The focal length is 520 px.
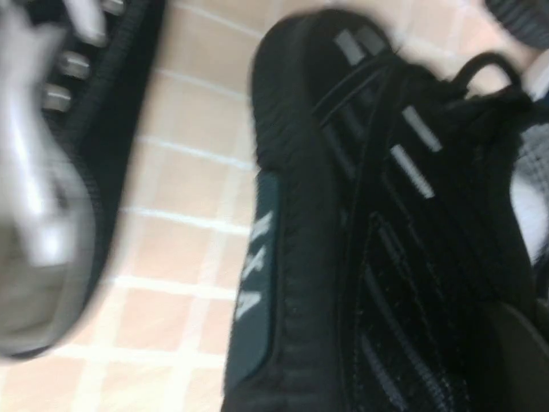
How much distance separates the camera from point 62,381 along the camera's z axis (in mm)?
284

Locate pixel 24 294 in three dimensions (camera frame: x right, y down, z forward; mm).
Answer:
(-108, 39, 234)

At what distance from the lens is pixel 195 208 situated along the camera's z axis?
1.032 feet

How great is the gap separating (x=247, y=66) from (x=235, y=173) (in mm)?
67

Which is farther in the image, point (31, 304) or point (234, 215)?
point (234, 215)

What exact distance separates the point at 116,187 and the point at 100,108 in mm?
36

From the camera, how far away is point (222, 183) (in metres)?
0.321

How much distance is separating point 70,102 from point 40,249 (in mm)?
66

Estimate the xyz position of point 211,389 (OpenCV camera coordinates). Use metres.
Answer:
(-0.038, 0.112, 0.318)

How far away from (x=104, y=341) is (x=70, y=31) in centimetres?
16.3

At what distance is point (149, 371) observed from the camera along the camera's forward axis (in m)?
0.303

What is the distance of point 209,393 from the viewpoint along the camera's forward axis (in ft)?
1.042

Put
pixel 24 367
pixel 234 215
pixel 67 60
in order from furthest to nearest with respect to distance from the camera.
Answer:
pixel 234 215
pixel 24 367
pixel 67 60

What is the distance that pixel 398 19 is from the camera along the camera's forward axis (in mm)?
368

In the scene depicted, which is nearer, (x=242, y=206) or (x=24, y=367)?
(x=24, y=367)

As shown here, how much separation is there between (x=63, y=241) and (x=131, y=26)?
0.345ft

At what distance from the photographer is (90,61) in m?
0.237

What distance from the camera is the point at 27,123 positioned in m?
0.215

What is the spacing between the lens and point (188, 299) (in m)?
0.313

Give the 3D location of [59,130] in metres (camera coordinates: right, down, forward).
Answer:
(-0.090, -0.032, 0.226)

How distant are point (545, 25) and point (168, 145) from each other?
22.7 cm

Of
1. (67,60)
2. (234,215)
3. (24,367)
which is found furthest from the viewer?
(234,215)
